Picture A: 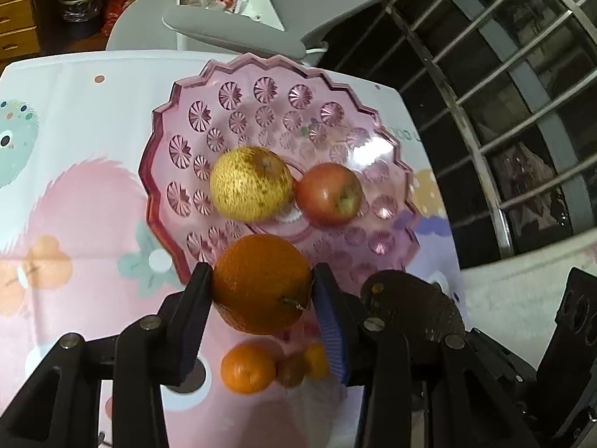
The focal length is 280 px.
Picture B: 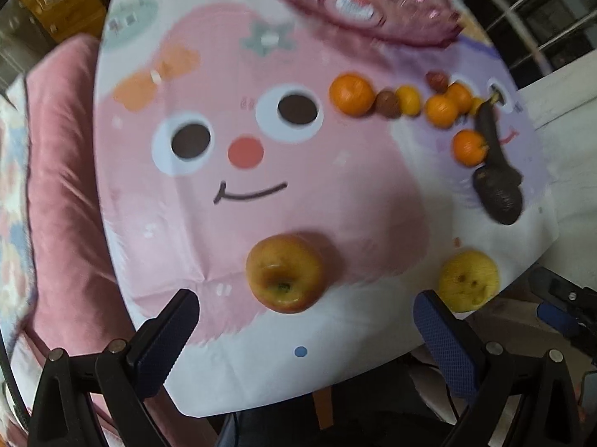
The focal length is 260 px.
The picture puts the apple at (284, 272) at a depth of 0.19 metres.
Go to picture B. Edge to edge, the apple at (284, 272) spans 0.06 metres.
